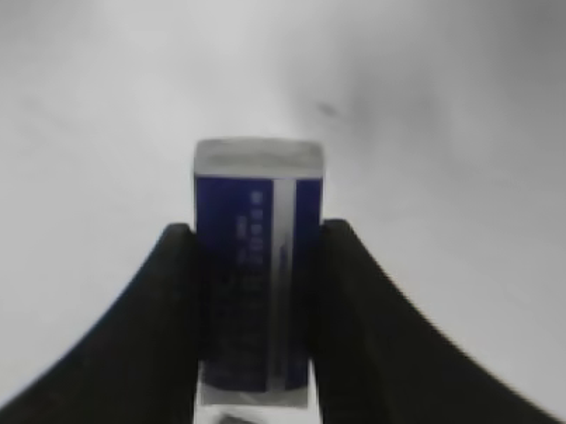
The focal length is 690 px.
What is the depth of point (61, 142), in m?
0.180
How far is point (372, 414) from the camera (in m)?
0.070
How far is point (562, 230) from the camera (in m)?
0.175
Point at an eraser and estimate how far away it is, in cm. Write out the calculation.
Position in the image: (259, 285)
Edges: (204, 272), (311, 272)
Span in pixels = 311 - 204 = 107 px
Physical span ≈ 1.6 cm
Depth = focal length · physical span / span in pixels = 690 · 1.6 / 107 = 10.3 cm
